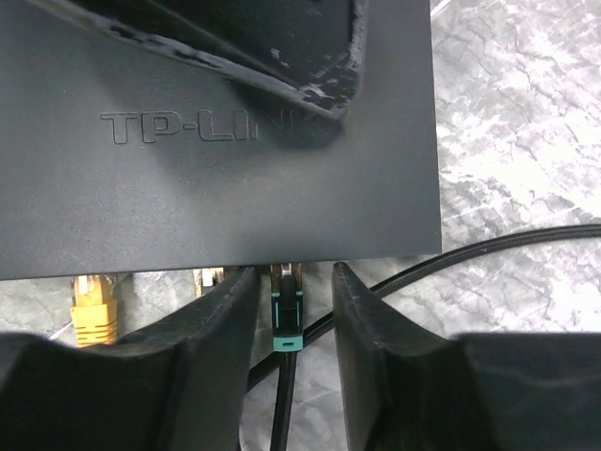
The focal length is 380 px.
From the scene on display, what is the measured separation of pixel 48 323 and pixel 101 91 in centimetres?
9.4

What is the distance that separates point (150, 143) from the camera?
12.9 centimetres

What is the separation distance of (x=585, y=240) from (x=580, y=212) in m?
0.013

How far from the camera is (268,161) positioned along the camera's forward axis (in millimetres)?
132

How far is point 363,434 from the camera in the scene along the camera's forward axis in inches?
2.89

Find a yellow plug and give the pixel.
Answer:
(92, 310)

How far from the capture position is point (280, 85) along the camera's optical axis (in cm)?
9.3

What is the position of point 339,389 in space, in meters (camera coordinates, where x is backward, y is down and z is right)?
(-0.160, 0.070, 0.017)

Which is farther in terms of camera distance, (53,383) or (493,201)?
(493,201)

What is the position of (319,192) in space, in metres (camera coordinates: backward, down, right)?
(-0.134, -0.012, 0.007)

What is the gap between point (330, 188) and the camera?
0.134 meters

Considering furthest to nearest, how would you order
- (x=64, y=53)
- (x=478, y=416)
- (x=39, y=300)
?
(x=39, y=300), (x=64, y=53), (x=478, y=416)

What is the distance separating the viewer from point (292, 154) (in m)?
0.133

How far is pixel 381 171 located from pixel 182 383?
9.8 cm

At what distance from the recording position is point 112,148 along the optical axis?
0.128 meters

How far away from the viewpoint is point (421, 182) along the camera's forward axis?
0.450 ft

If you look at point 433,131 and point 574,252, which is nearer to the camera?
point 433,131
